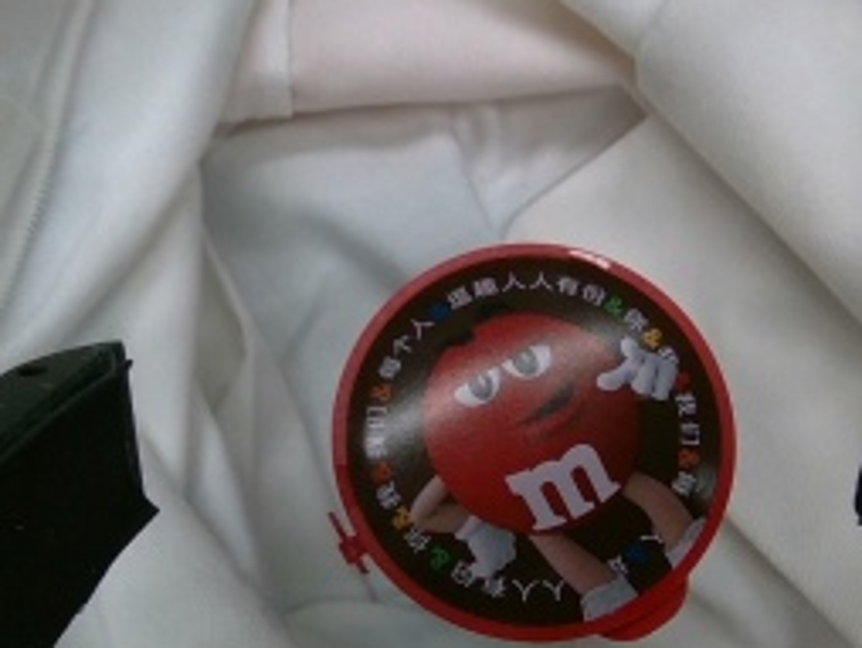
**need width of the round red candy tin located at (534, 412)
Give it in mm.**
Somewhere near 62 mm.

